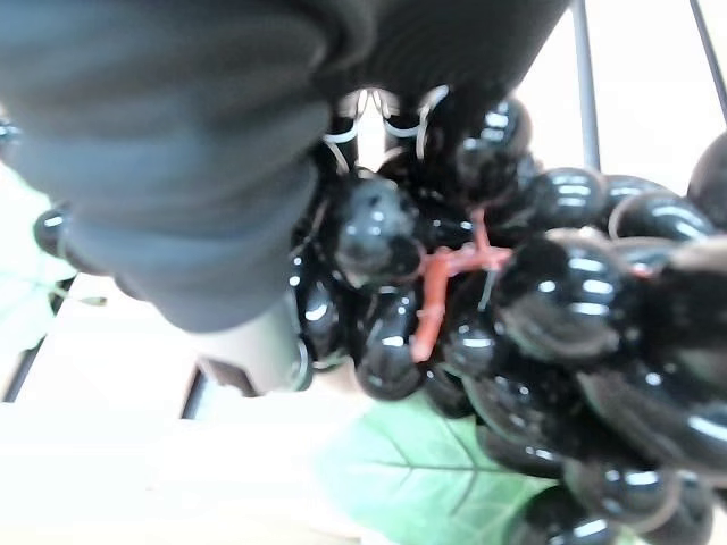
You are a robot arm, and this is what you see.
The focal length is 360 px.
Question: What's the distance to the spot at pixel column 491, row 53 from the camera position? Give it in cm.
Answer: approximately 6.4 centimetres

Question: Need the closer of the spot at pixel column 407, row 424 and the spot at pixel column 641, row 494 to the camera.
Answer: the spot at pixel column 641, row 494

Question: Does the spot at pixel column 517, row 344 appear closer to the camera than the spot at pixel column 498, row 499 in this picture? True or false?
Answer: true

Question: What distance is there between the spot at pixel column 378, row 87 and the spot at pixel column 491, row 53? Give it in cm.
Answer: approximately 2.0 centimetres

Question: Report the depth value at the spot at pixel column 324, row 117. Give it in cm.
Answer: approximately 6.1 centimetres

Question: Estimate depth: the spot at pixel column 378, row 87. Give it in cm.
Answer: approximately 6.8 centimetres

Question: Length of the straight line joining the spot at pixel column 324, row 117 and the spot at pixel column 517, row 344? Give it in cm.
Answer: approximately 6.0 centimetres

